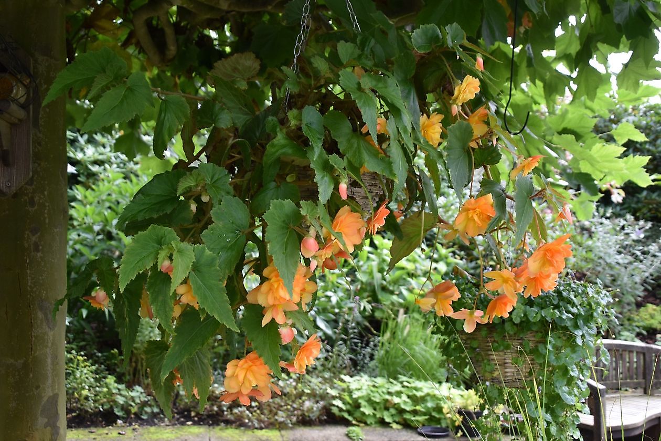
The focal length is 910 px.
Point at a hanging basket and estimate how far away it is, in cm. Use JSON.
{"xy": [503, 357], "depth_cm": 305.0}
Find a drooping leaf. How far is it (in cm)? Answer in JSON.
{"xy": [284, 239], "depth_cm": 136.4}
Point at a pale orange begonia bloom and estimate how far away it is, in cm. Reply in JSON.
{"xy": [248, 380], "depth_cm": 149.0}
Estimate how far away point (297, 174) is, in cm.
160.5
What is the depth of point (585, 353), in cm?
315.4
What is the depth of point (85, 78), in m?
1.47
